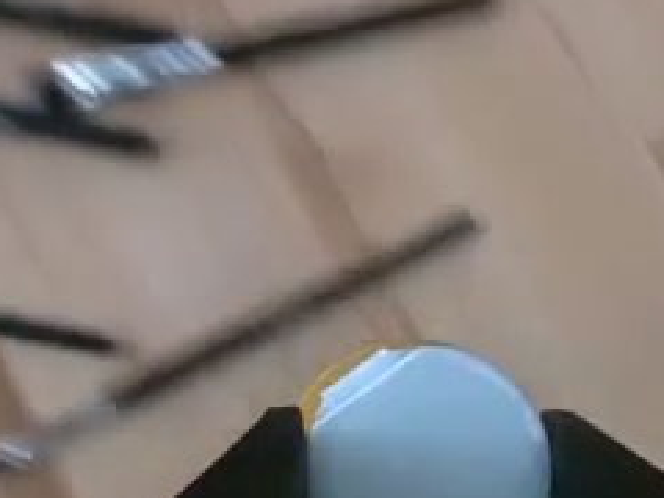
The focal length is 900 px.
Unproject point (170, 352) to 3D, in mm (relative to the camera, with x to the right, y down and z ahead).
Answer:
(-42, 27, 233)

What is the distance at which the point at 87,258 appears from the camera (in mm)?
239

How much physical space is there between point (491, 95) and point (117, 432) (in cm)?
13.8

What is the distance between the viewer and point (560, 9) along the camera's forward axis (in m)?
0.265

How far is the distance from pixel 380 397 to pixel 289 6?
0.188 m

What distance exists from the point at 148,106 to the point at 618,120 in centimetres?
13.2

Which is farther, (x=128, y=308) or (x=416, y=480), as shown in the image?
(x=128, y=308)

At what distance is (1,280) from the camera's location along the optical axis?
0.775 ft

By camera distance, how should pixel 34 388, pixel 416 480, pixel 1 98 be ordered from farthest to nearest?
pixel 1 98 → pixel 34 388 → pixel 416 480

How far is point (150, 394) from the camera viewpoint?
0.752ft

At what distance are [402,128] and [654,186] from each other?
0.072 meters

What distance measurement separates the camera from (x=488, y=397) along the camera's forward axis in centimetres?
9.5

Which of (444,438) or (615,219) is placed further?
(615,219)

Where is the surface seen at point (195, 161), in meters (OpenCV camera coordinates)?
(-0.037, -0.023, 0.248)

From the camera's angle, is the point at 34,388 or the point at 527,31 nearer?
the point at 34,388

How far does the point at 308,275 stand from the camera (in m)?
0.240

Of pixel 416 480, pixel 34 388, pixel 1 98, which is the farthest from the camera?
pixel 1 98

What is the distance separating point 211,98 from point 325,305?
6.7 cm

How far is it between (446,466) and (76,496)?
6.08 inches

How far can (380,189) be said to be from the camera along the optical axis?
247mm

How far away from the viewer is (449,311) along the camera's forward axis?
0.238 meters

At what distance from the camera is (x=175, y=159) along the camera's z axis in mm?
248

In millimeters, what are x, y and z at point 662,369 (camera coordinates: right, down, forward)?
(88, 32, 236)
